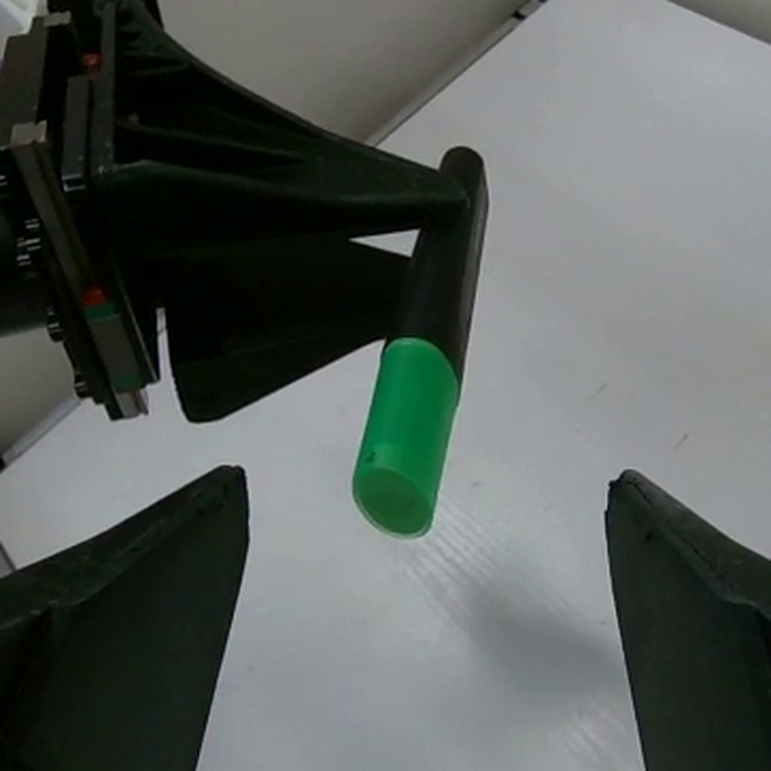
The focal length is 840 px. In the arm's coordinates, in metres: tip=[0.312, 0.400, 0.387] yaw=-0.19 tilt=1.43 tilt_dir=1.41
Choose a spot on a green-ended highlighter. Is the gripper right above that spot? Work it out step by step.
Green-ended highlighter: at (398, 478)
Going straight down, the gripper lands at: (439, 513)
Error right in the picture ≈ -0.006 m
Error up in the picture ≈ 0.005 m
Picture right, in the arm's axes = (cos(yaw), sin(yaw)) = (cos(-0.19), sin(-0.19)) = (0.982, -0.189)
Picture up, in the arm's axes = (-sin(yaw), cos(yaw)) = (0.189, 0.982)
Move = error right * picture right + error up * picture up = -0.006 * (0.982, -0.189) + 0.005 * (0.189, 0.982) = (-0.005, 0.006) m
New position = tip + move = (0.312, 0.400) + (-0.005, 0.006) = (0.307, 0.406) m
Distance to move = sqrt((-0.005)^2 + 0.006^2) = 0.008 m
Lined up (within 0.02 m)? 0.008 < 0.02, so yes
